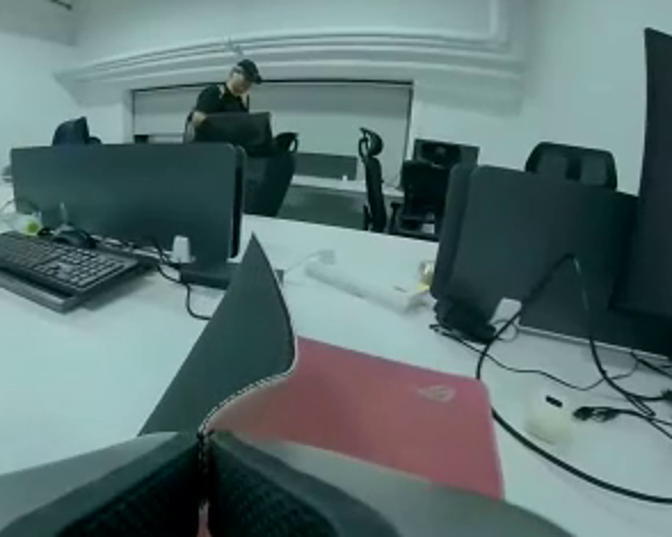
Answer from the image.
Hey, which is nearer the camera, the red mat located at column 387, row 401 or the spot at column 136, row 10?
the red mat located at column 387, row 401
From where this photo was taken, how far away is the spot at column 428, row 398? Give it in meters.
around 0.388m
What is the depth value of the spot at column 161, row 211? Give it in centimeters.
around 66.4cm
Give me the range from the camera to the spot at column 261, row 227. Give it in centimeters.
around 108.3cm
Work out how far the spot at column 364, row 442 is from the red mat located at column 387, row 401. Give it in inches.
around 2.8in
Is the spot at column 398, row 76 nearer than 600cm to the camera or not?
yes
